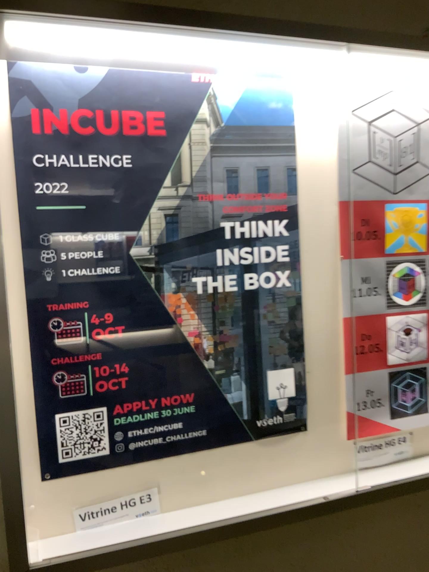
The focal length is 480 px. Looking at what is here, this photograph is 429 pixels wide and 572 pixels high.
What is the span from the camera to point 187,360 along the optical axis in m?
1.46

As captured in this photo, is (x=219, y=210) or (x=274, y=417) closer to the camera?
(x=219, y=210)

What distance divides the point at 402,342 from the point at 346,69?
0.93m

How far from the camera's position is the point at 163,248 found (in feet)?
4.63

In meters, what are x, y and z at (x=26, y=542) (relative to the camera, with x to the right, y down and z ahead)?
(-0.50, 0.71, 1.29)

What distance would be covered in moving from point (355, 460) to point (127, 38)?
1.51 metres

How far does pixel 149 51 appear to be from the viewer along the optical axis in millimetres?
1278

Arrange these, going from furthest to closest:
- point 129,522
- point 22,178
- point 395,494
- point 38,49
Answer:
1. point 395,494
2. point 129,522
3. point 22,178
4. point 38,49

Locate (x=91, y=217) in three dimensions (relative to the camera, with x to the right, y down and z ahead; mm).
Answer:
(-342, -177, 1345)

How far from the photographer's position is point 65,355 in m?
1.34

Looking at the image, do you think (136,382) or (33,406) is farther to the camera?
(136,382)

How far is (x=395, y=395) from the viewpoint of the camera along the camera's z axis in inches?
66.9

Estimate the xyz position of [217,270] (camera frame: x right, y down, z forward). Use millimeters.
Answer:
(10, -29, 1472)

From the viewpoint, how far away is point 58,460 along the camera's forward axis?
4.45 ft

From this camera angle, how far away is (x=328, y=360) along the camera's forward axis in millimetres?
1617

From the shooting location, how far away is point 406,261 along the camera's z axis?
5.53 ft

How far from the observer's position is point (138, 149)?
4.50ft

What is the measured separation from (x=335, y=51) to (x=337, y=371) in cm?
101

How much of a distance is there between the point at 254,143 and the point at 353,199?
393 mm

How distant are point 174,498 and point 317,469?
50cm

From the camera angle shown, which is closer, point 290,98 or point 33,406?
point 33,406

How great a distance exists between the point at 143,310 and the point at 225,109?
25.7 inches

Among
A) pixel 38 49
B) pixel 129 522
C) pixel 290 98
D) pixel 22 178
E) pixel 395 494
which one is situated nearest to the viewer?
pixel 38 49
